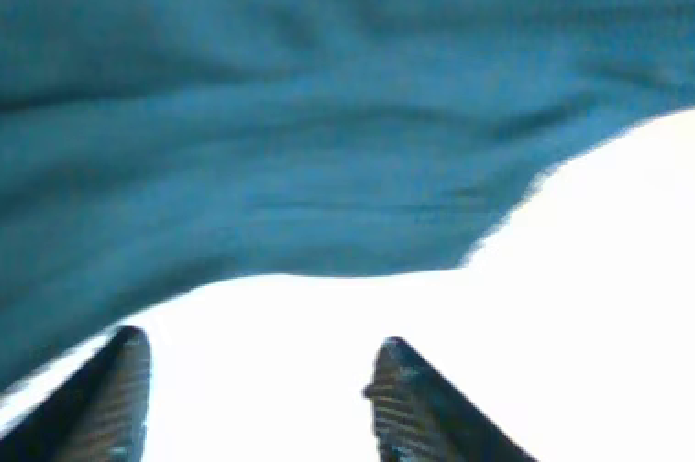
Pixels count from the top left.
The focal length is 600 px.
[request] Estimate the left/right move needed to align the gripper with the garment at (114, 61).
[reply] For the garment at (114, 61): 47 millimeters left.
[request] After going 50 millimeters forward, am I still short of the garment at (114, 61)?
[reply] yes
